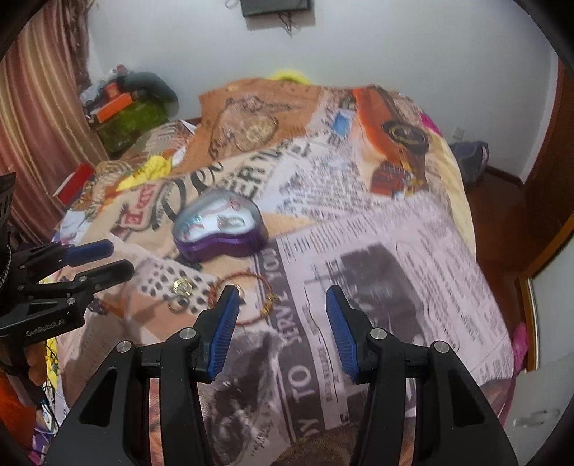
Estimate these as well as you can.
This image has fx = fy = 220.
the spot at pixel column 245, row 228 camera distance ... 225 millimetres.
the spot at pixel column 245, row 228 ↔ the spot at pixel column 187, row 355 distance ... 166 millimetres.
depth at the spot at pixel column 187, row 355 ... 67 millimetres.
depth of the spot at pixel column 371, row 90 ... 587 millimetres.
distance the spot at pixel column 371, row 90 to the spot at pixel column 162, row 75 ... 1535 millimetres.
